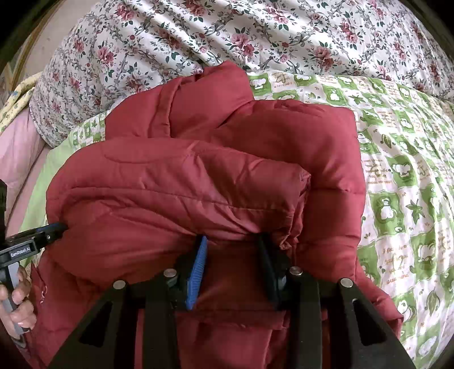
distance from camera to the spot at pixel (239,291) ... 87 mm
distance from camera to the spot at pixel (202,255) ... 99 mm
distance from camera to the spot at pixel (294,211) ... 95 mm
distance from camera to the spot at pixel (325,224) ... 89 mm
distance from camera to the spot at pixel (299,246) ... 93 mm
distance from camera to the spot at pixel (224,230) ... 107 mm
